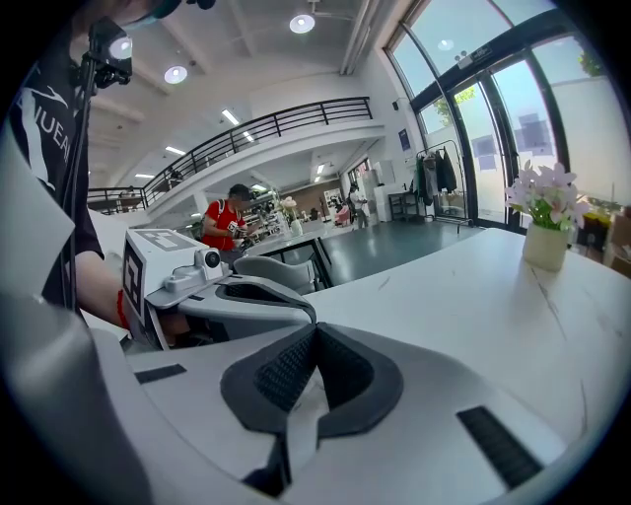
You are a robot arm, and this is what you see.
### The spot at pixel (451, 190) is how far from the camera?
The picture puts the spot at pixel (451, 190) at a depth of 1.94m.

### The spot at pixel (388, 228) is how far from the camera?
The picture puts the spot at pixel (388, 228) at a depth of 3.37m.

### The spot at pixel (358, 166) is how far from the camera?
The picture puts the spot at pixel (358, 166) at a depth of 4.86m.

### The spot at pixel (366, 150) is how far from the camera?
The picture puts the spot at pixel (366, 150) at a depth of 4.45m.

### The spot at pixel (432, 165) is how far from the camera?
The picture puts the spot at pixel (432, 165) at a depth of 2.14m.

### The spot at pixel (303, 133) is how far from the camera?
The picture puts the spot at pixel (303, 133) at a depth of 3.04m.

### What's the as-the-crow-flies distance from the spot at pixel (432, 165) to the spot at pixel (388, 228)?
The segment joining the spot at pixel (432, 165) and the spot at pixel (388, 228) has a length of 1.67m.

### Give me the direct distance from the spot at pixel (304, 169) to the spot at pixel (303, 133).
The distance from the spot at pixel (304, 169) to the spot at pixel (303, 133) is 1.76m.

